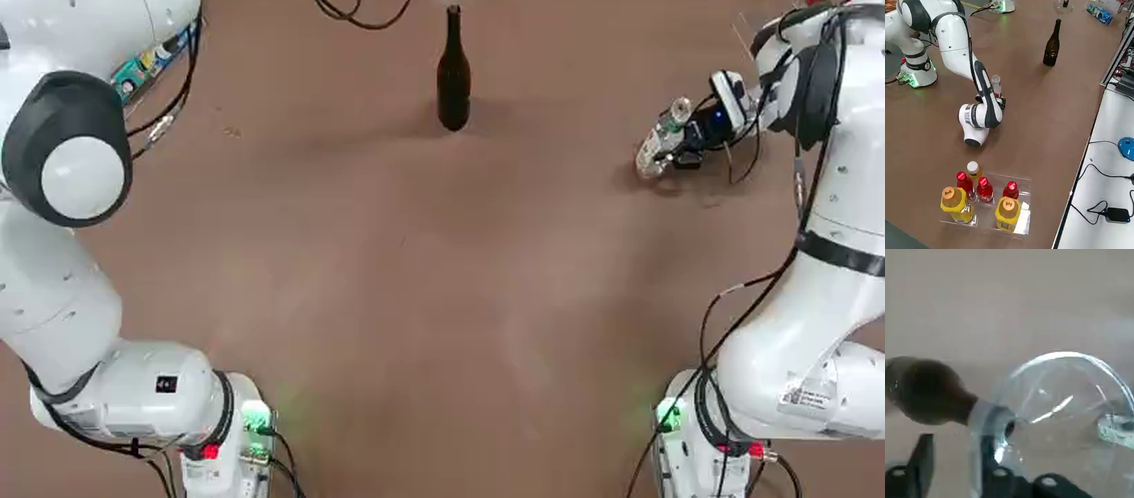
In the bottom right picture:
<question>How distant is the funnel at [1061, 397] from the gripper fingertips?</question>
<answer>15.5 cm</answer>
